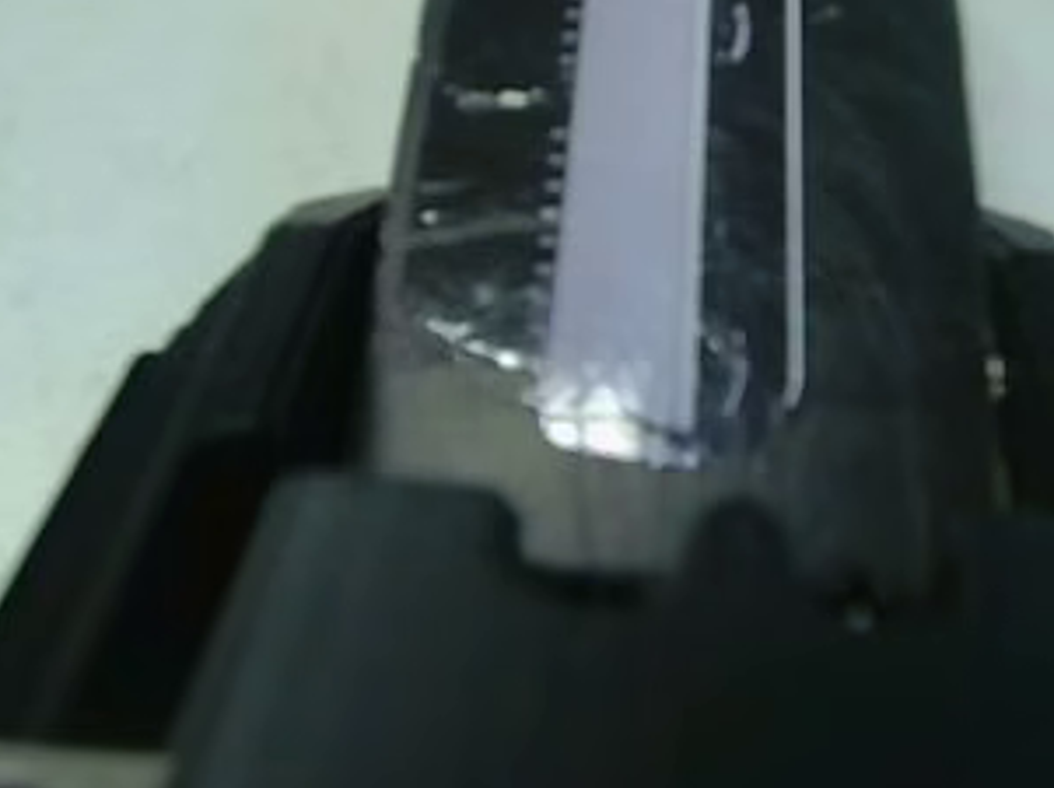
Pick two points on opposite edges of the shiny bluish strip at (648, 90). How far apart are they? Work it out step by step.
Real size ≈ 1.4 cm
Edge pixels: (570, 88), (707, 93)
Size in the image = √((707 - 570)² + (93 - 88)²) = 137 px
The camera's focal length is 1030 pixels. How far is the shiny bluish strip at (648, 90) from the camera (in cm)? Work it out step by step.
Distance = focal length · real size / size in the image = 1030 · 1.4 / 137 = 10.5 cm
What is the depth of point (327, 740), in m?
0.05
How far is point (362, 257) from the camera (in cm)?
9.8
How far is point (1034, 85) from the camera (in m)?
0.17
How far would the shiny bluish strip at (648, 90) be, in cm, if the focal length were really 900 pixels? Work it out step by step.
Distance = focal length · real size / size in the image = 900 · 1.4 / 137 = 9.2 cm
